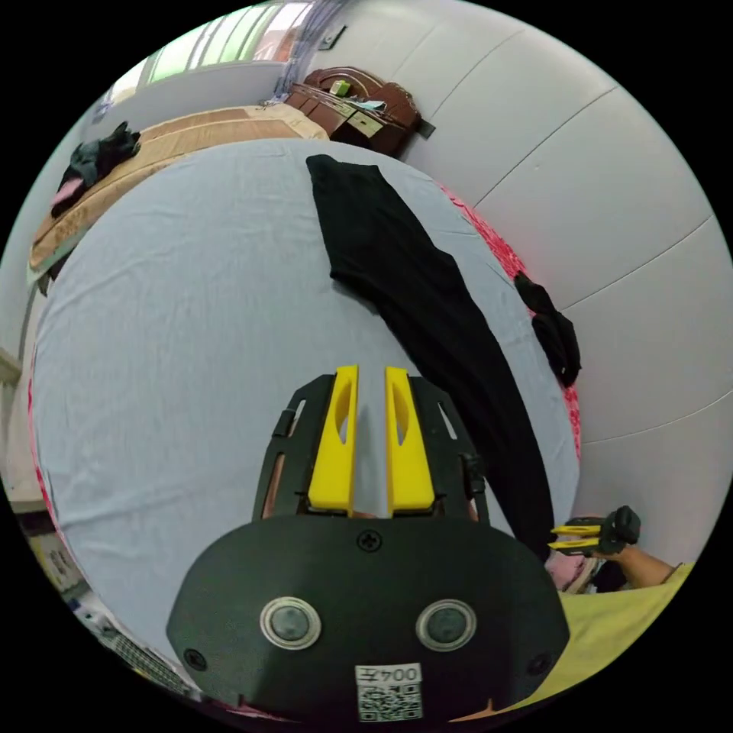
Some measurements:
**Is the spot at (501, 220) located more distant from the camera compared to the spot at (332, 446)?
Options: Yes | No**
Yes

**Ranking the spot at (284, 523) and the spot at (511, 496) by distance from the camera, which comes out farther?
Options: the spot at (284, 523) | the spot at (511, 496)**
the spot at (511, 496)

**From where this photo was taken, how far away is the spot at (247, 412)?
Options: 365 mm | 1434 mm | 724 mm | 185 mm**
185 mm

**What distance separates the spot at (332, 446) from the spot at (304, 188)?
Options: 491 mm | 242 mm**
491 mm

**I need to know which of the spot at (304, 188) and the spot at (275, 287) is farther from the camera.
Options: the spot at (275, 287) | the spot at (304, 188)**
the spot at (304, 188)

